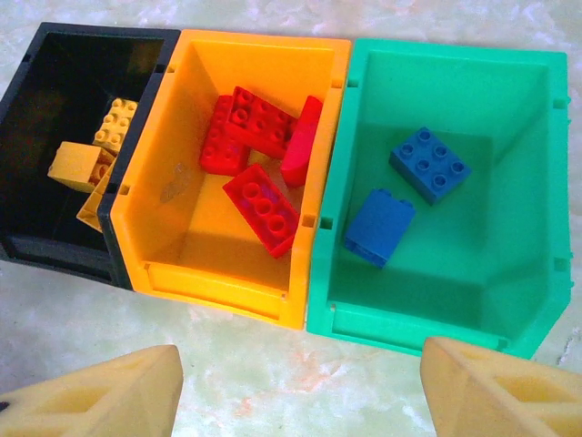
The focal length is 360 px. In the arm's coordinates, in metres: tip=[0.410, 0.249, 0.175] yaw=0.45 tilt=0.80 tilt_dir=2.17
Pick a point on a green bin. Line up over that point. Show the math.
Green bin: at (455, 53)
Spot straight below the gripper: (336, 353)
Gap right in the picture ≈ 0.085 m
Gap up in the picture ≈ 0.164 m
Picture right, in the arm's axes = (cos(yaw), sin(yaw)) = (cos(0.45), sin(0.45)) = (0.900, 0.435)
Picture up, in the arm's axes = (-sin(yaw), cos(yaw)) = (-0.435, 0.900)
Move = gap right × picture right + gap up × picture up = 0.085 × (0.900, 0.435) + 0.164 × (-0.435, 0.900) = (0.005, 0.185) m
Target = tip + move = (0.410, 0.249) + (0.005, 0.185) = (0.415, 0.434) m
Length of the move = √(0.005² + 0.185²) = 0.185 m
Lined up before the move (within 0.02 m)? 0.185 ≥ 0.02, so no
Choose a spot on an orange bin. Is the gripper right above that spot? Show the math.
Orange bin: at (264, 38)
Spot straight below the gripper: (336, 353)
Gap right in the picture ≈ -0.031 m
Gap up in the picture ≈ 0.196 m
Picture right, in the arm's axes = (cos(yaw), sin(yaw)) = (cos(0.45), sin(0.45)) = (0.900, 0.435)
Picture up, in the arm's axes = (-sin(yaw), cos(yaw)) = (-0.435, 0.900)
Move = gap right × picture right + gap up × picture up = -0.031 × (0.900, 0.435) + 0.196 × (-0.435, 0.900) = (-0.113, 0.163) m
Target = tip + move = (0.410, 0.249) + (-0.113, 0.163) = (0.297, 0.412) m
Length of the move = √((-0.113)² + 0.163²) = 0.198 m
Lined up (within 0.02 m)? 0.198 ≥ 0.02, so no
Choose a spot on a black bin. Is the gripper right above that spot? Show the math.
Black bin: at (91, 32)
Spot straight below the gripper: (336, 353)
Gap right in the picture ≈ -0.162 m
Gap up in the picture ≈ 0.225 m
Picture right, in the arm's axes = (cos(yaw), sin(yaw)) = (cos(0.45), sin(0.45)) = (0.900, 0.435)
Picture up, in the arm's axes = (-sin(yaw), cos(yaw)) = (-0.435, 0.900)
Move = gap right × picture right + gap up × picture up = -0.162 × (0.900, 0.435) + 0.225 × (-0.435, 0.900) = (-0.244, 0.132) m
Target = tip + move = (0.410, 0.249) + (-0.244, 0.132) = (0.166, 0.381) m
Length of the move = √((-0.244)² + 0.132²) = 0.277 m
Lined up (within 0.02 m)? 0.277 ≥ 0.02, so no
